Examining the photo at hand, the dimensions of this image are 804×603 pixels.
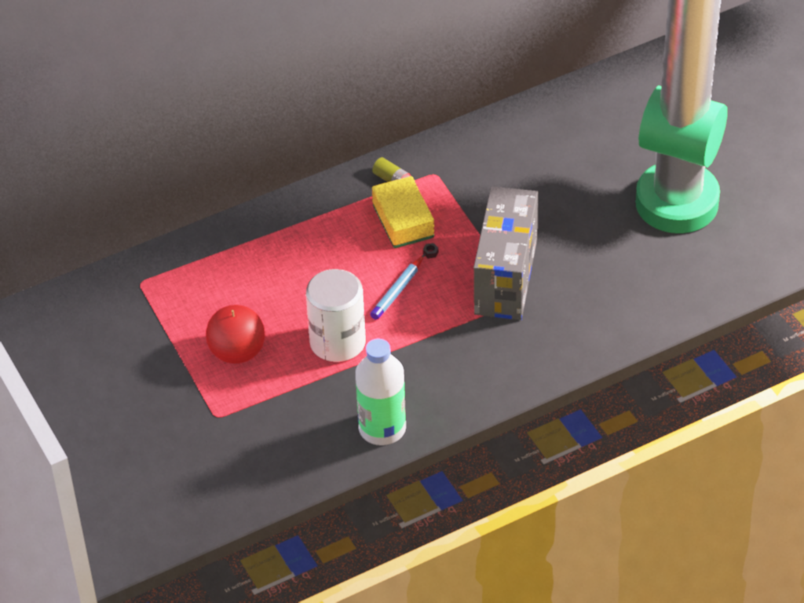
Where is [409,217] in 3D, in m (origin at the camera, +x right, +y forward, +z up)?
(0.010, 3.462, 0.116)

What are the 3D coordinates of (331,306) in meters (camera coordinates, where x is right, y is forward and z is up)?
(-0.092, 3.259, -0.007)

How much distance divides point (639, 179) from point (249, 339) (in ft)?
2.021

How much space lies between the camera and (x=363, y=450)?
3.241 m

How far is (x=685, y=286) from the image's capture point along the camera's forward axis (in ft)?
11.204

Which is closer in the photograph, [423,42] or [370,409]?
[370,409]

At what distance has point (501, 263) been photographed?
3321 mm

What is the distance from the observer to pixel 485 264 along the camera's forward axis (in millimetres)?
3321

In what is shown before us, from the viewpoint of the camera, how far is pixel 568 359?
10.938ft

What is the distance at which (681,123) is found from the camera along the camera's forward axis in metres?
3.355

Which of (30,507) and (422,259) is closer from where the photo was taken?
(30,507)

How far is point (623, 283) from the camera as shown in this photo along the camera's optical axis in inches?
134.73

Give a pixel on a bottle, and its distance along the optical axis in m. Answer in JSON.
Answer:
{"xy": [380, 395], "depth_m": 3.171}

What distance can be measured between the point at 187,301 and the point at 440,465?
3.547ft

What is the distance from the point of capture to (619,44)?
4075 mm

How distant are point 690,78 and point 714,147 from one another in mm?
141

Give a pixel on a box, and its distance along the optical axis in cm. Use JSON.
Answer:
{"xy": [506, 253], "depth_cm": 333.3}

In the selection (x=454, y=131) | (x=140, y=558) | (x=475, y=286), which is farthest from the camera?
(x=454, y=131)

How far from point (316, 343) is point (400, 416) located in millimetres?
176
